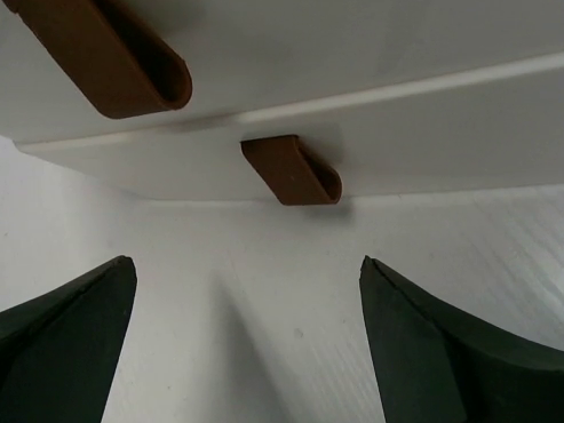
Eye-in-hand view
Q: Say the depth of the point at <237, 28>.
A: About 8.8 centimetres
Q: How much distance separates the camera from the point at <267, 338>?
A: About 19.0 centimetres
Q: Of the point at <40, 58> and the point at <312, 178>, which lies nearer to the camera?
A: The point at <40, 58>
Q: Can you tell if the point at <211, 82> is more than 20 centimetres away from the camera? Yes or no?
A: No
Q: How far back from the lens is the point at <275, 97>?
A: About 11.5 centimetres
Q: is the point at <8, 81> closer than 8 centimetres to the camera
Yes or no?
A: No
